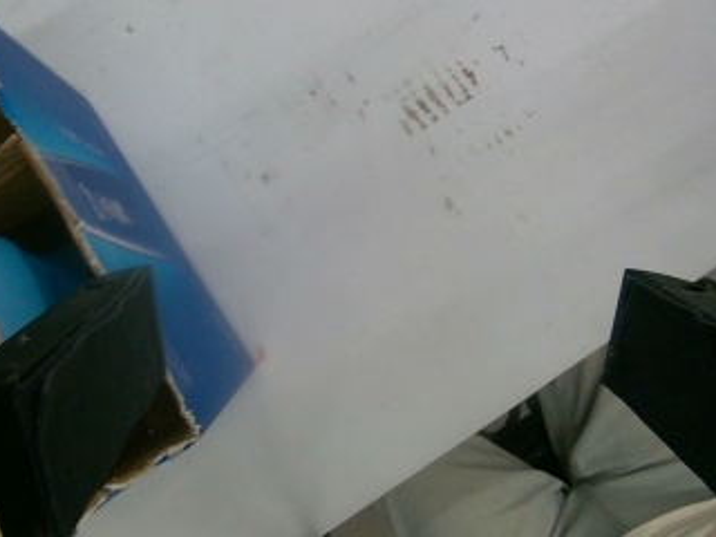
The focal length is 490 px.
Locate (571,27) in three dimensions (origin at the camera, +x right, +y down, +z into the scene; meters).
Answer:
(0.171, -0.194, 0.396)

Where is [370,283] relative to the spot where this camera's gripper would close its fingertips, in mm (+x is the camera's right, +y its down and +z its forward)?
(4, 5, 264)

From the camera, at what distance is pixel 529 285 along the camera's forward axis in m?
0.390

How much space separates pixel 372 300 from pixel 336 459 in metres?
0.126

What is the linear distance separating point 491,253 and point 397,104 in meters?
0.139

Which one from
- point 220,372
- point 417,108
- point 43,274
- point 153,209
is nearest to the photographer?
point 43,274

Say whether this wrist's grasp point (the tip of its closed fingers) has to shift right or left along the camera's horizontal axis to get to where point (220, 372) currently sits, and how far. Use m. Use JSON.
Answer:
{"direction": "left", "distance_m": 0.085}

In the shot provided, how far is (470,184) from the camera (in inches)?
15.20

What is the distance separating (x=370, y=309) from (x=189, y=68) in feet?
0.765

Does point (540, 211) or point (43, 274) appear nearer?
point (43, 274)

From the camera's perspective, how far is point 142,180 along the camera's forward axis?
361 millimetres

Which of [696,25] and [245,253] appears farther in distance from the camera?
[696,25]

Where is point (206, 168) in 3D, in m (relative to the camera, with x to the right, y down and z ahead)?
(-0.116, -0.076, 0.366)

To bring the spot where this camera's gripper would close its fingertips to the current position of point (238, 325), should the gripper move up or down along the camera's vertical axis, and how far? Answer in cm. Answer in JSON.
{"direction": "down", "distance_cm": 3.7}

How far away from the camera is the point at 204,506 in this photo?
0.363 metres

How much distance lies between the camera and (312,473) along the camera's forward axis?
1.219ft

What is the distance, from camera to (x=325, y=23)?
0.376 meters

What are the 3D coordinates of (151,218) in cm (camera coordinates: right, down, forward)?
(-14.5, -3.5, 33.1)

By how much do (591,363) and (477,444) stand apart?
0.160 meters

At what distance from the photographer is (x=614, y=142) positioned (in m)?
0.398

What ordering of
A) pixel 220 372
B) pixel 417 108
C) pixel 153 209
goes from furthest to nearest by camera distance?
pixel 417 108 > pixel 153 209 > pixel 220 372

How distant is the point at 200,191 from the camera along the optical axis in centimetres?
36.5

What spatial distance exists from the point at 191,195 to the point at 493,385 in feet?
0.911

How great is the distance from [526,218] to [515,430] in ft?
1.151

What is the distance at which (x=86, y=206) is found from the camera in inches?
8.68

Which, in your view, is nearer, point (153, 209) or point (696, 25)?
point (153, 209)

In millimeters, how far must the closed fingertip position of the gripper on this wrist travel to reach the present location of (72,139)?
236
